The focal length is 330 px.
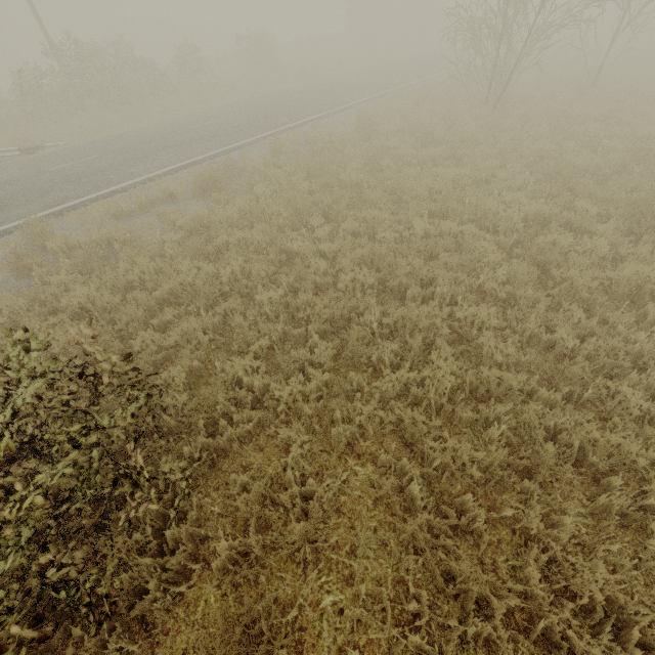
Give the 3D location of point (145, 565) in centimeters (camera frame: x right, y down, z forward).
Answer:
(-163, 214, 294)

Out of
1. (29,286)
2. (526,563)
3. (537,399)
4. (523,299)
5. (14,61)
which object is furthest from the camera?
(14,61)

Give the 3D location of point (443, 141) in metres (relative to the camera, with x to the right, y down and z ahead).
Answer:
(3.92, -6.26, 11.04)

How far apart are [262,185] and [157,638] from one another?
933cm

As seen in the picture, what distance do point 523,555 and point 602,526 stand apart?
2.77 ft

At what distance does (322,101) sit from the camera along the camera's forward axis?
16.8 m

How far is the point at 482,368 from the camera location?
4.18 m

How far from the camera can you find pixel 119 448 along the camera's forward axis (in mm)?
3908

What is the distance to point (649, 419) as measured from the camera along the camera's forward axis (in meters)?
3.82

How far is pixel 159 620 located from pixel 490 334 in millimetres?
4781

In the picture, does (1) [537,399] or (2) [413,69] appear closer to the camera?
(1) [537,399]

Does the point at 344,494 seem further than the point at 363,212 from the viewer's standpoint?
No

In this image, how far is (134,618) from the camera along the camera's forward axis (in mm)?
2955

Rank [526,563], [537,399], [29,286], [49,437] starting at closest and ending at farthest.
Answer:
[49,437] < [526,563] < [537,399] < [29,286]

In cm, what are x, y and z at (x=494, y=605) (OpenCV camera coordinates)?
(124, 206, 242)

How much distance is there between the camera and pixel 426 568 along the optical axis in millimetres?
3062

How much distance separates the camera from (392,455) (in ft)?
12.6

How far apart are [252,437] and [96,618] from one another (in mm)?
2017

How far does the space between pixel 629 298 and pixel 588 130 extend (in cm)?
867

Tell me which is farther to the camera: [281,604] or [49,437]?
[281,604]

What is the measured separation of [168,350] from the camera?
5203 mm

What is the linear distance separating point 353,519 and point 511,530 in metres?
1.58

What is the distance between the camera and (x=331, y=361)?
14.9 ft
